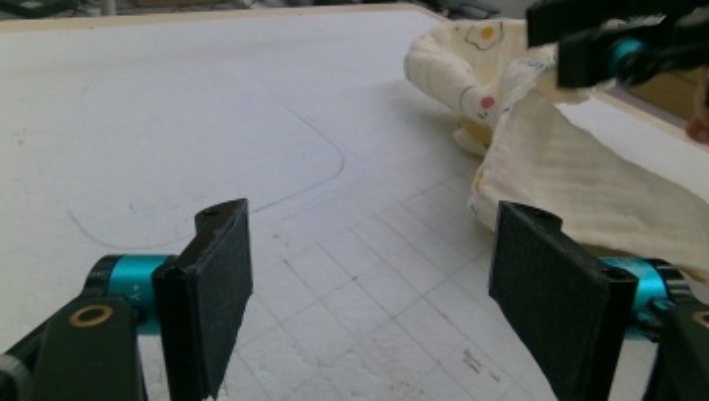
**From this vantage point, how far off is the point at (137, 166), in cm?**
20.5cm

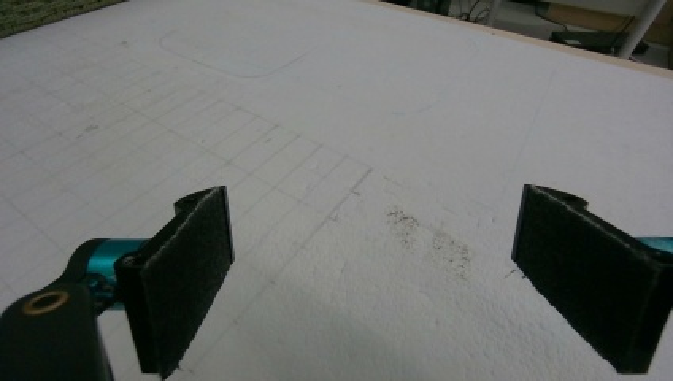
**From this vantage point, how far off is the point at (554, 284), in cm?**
8.4cm

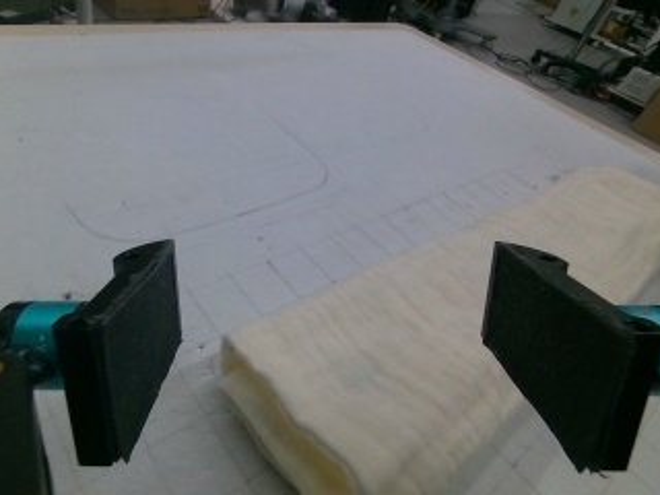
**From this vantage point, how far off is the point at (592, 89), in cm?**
314.3cm

